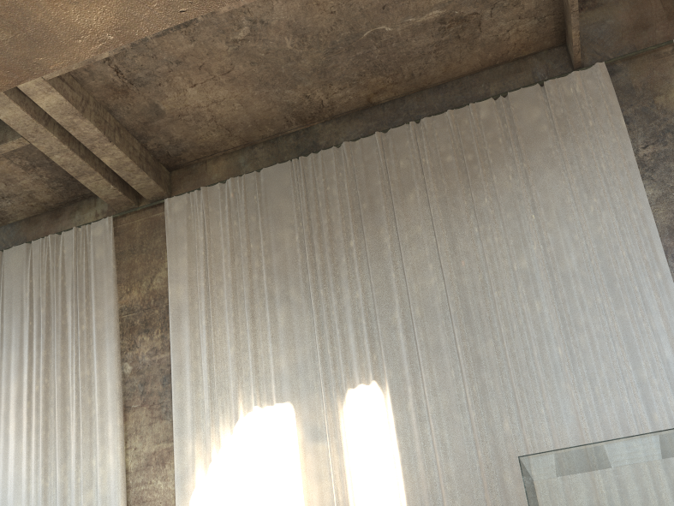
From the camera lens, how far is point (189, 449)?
1153 cm

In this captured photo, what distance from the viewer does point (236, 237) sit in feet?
42.4

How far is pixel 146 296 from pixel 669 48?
9.31m

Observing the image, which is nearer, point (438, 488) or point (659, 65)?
point (438, 488)

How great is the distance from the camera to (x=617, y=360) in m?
10.1

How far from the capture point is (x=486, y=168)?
11.9 m

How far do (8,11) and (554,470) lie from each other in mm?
52302

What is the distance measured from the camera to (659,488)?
163 feet

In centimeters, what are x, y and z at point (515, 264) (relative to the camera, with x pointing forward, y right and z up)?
(1106, 260, -18)

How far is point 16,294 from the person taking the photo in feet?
46.0

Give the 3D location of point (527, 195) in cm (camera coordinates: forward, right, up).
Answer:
(1151, 286, 84)

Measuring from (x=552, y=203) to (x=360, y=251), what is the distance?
299 centimetres

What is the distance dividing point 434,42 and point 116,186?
5958mm

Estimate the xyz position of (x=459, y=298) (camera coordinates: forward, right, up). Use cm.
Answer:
(1119, 182, -68)

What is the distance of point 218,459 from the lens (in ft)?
37.2

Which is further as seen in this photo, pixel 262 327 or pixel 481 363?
pixel 262 327

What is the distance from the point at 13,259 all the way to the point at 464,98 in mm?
8835

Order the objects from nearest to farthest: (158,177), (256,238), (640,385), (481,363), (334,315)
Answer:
(640,385)
(481,363)
(334,315)
(256,238)
(158,177)

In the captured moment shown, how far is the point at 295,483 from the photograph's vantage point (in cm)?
1074

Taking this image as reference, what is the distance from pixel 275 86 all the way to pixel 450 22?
9.48 ft

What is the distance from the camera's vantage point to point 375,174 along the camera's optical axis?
12523mm

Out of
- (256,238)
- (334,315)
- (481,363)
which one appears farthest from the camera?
(256,238)

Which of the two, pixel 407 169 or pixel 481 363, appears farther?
pixel 407 169
